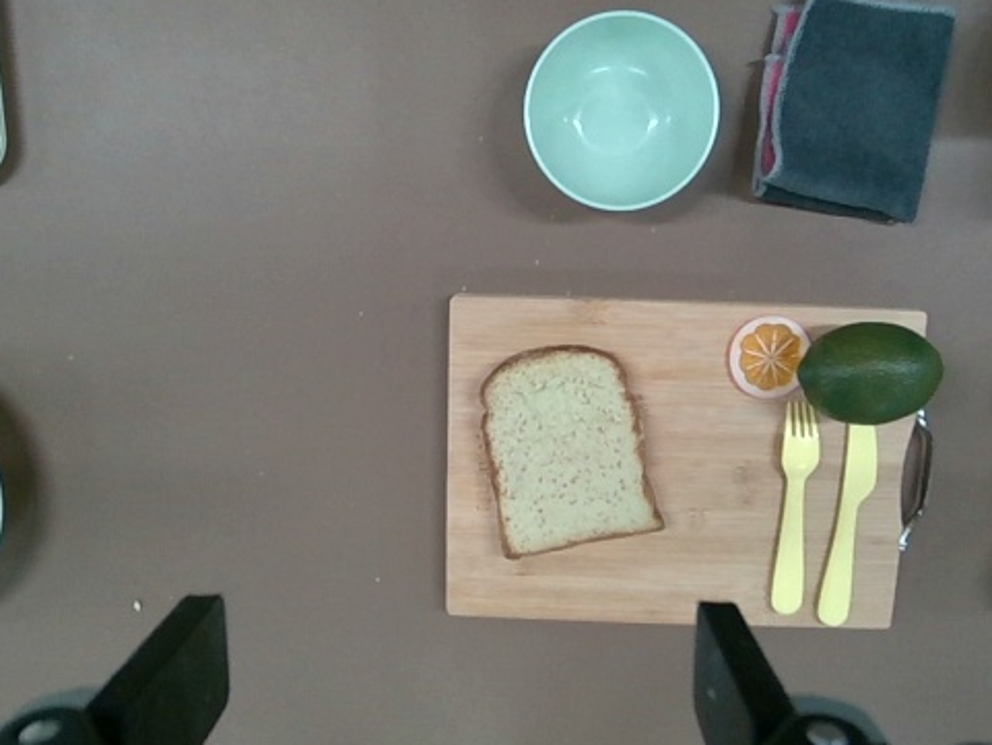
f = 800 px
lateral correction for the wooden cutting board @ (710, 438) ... right
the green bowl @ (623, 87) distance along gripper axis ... 38 cm
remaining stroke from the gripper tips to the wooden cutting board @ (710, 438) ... 39 cm
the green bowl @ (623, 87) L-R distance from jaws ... right: 8 cm
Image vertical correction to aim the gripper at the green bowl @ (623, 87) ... up
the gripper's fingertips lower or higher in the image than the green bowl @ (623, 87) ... lower
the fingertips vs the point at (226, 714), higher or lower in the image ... higher
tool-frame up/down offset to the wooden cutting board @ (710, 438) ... down: 6 cm
